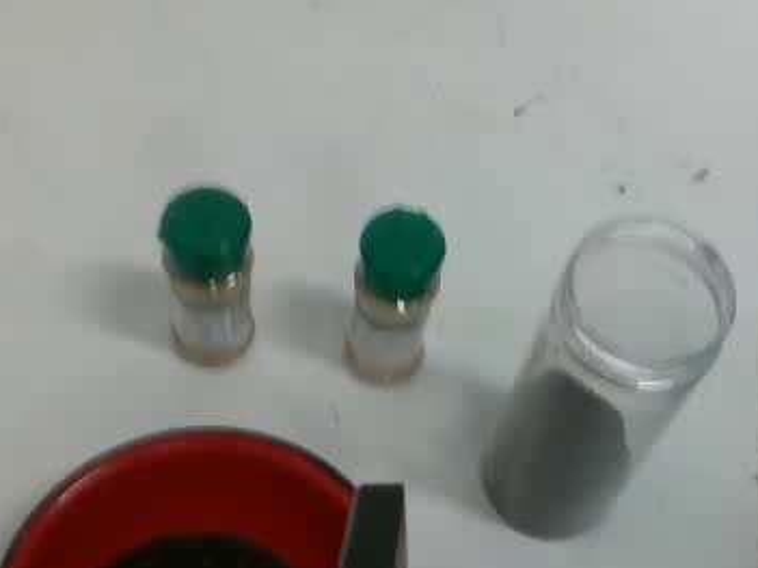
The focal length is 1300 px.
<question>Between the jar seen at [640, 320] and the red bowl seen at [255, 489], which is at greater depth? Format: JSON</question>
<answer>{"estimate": "red bowl"}</answer>
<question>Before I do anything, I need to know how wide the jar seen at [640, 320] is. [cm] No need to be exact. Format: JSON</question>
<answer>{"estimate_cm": 6}</answer>
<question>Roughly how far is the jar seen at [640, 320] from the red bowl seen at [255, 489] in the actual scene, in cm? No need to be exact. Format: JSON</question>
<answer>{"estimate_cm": 18}</answer>
